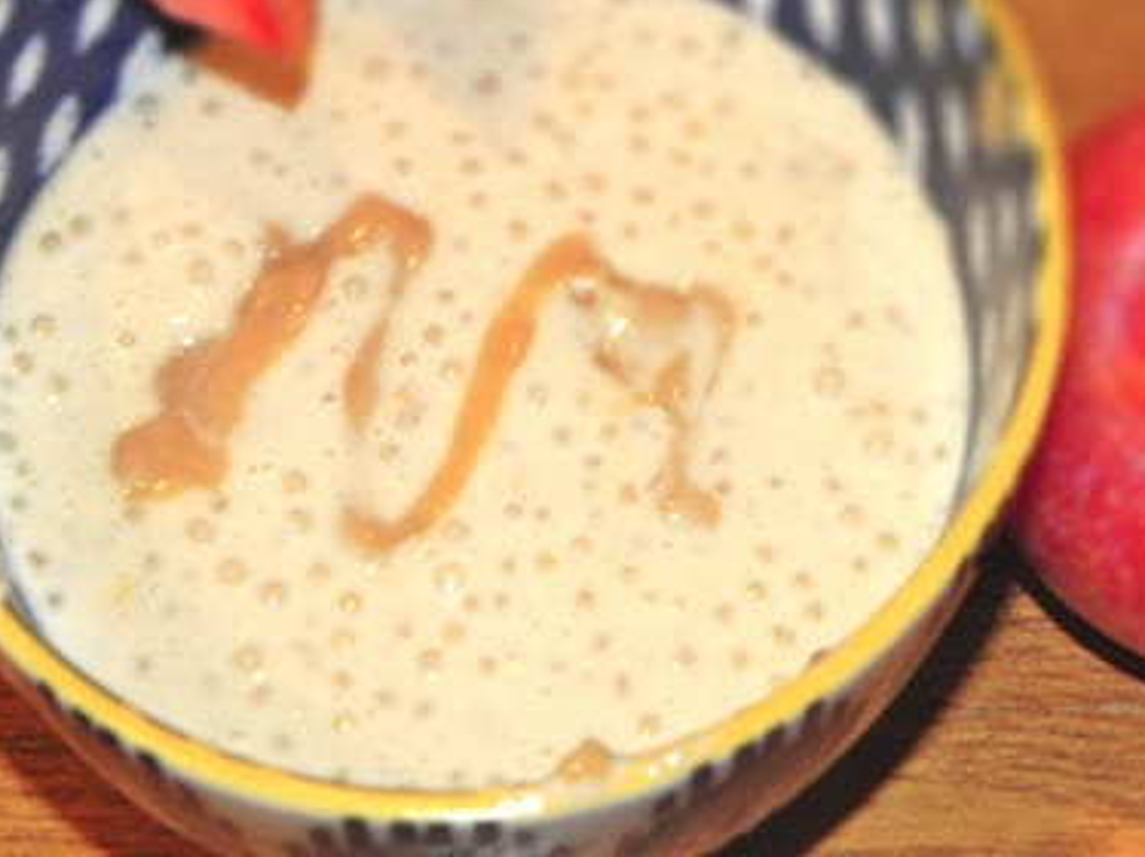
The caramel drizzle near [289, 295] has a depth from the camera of forty centimetres.
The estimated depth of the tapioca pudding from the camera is thirty-nine centimetres.
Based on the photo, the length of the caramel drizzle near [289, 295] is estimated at six centimetres.
